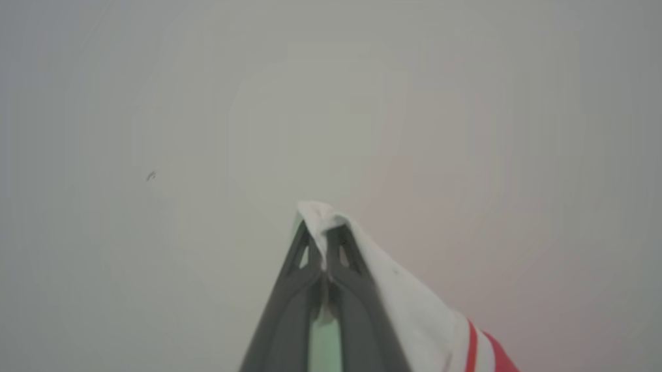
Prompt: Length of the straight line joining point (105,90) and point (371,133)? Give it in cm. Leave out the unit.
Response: 24.8

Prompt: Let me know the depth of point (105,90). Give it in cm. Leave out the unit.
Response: 28.7

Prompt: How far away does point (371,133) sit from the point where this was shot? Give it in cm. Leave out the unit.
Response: 29.1

